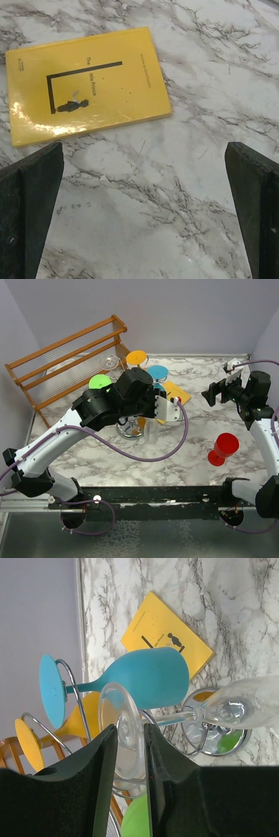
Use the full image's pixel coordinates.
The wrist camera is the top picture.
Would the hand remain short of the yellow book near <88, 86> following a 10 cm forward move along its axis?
Yes
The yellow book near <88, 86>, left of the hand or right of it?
Left
